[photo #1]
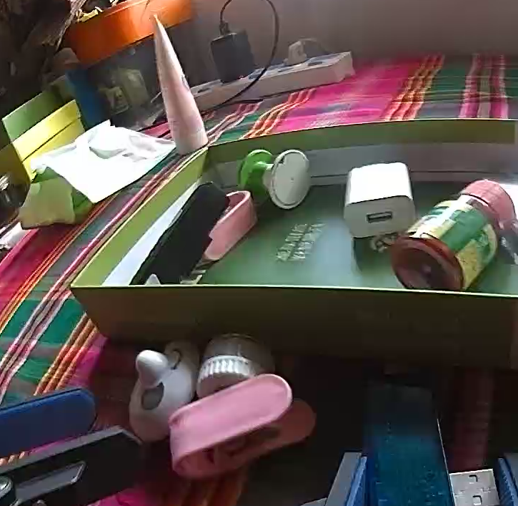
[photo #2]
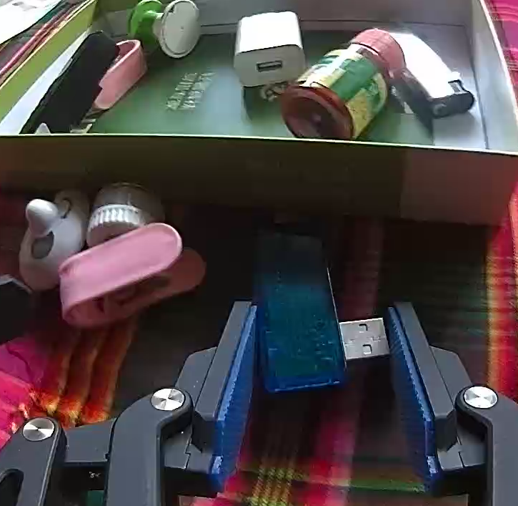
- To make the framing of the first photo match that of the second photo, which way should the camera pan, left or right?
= right
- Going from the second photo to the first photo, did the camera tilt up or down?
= up
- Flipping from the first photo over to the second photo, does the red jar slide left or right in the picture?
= left
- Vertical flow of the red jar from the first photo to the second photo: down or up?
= up
